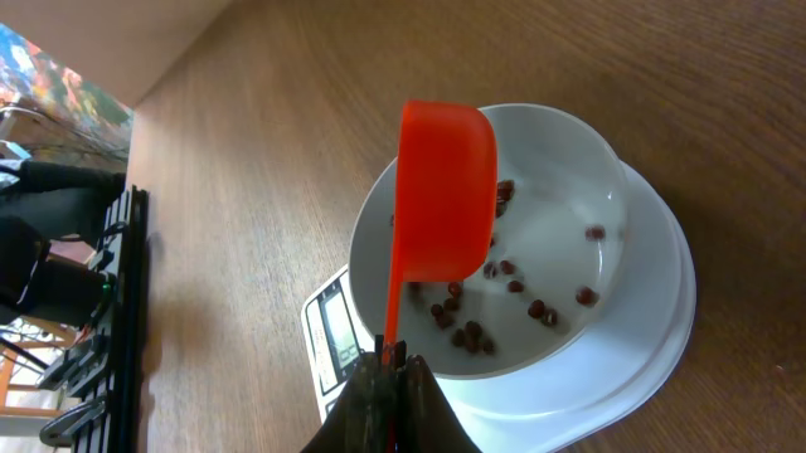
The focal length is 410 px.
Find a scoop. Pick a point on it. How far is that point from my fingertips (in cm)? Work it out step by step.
Where the fingertips would meet: at (398, 376), depth ≈ 9.5 cm
Scoop: at (446, 152), depth ≈ 10.5 cm
Ahead = object depth − fingertip depth = 10.5 − 9.5 = 1.0 cm
Right of the fingertips ≈ 1.2 cm
Down from the fingertips ≈ -5.3 cm
Total distance = √(ahead² + right² + down²) = √(1.0² + 1.2² + (-5.3)²) = 5.5 cm
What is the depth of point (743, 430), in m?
0.16
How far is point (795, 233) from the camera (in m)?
0.18
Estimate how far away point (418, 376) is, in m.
0.08
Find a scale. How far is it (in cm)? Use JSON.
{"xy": [530, 409], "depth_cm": 16.9}
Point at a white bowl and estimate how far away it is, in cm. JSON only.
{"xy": [558, 159], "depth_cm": 18.4}
